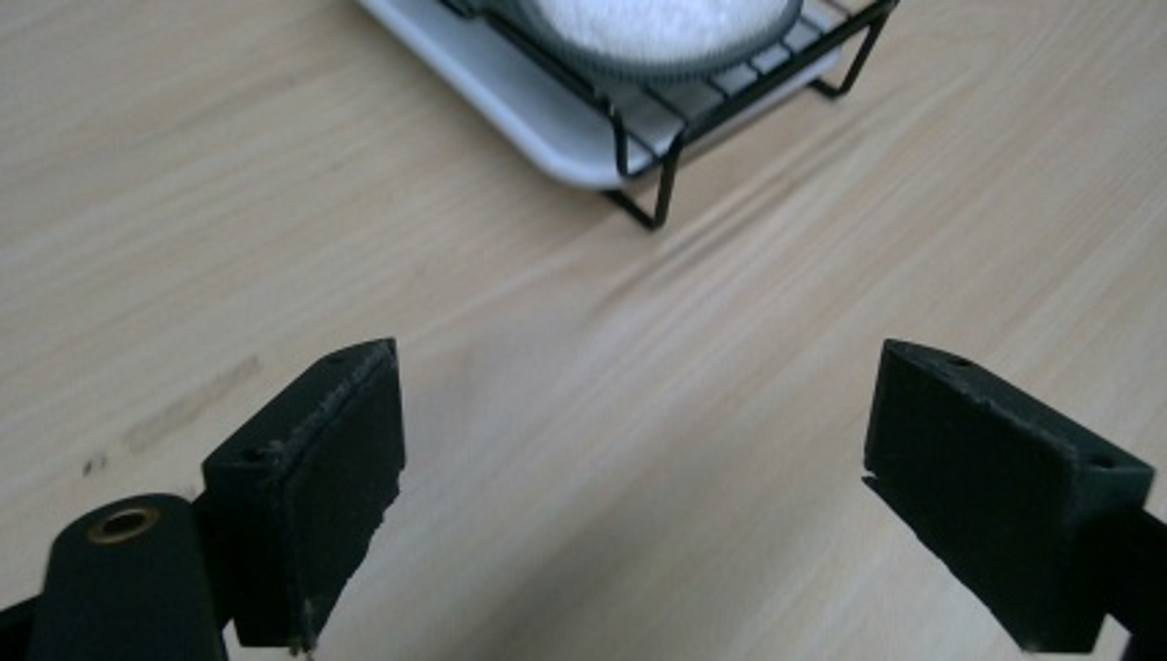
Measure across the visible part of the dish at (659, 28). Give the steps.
Physical size: about 7.3 cm
Edges: (543, 41), (774, 41)
Size in the image = 774 - 543 = 231 px
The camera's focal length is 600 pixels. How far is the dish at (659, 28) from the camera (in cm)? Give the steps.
Distance = focal length * physical size / size in the image = 600 * 7.3 / 231 = 19.0 cm
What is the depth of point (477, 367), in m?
0.178
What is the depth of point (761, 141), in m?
0.229
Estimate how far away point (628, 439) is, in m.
0.169
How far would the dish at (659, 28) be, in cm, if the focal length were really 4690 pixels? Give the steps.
Distance = focal length * physical size / size in the image = 4690 * 7.3 / 231 = 148.2 cm
